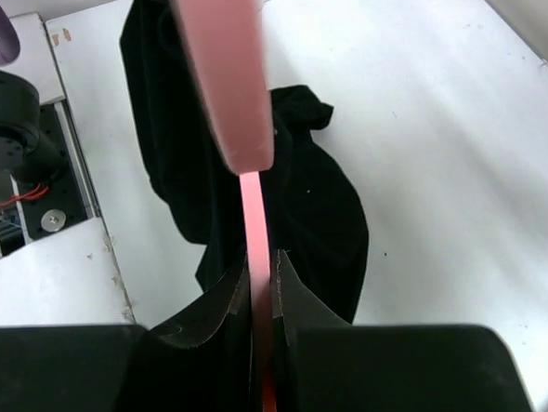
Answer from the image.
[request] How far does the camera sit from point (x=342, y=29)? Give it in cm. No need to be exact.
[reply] 60 centimetres
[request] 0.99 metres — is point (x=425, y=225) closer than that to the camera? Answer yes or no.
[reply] yes
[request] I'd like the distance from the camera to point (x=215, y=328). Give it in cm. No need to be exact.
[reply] 7 centimetres
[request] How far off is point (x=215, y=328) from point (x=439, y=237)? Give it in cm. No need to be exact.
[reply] 44 centimetres
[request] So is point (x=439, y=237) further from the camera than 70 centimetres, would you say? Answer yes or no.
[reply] no
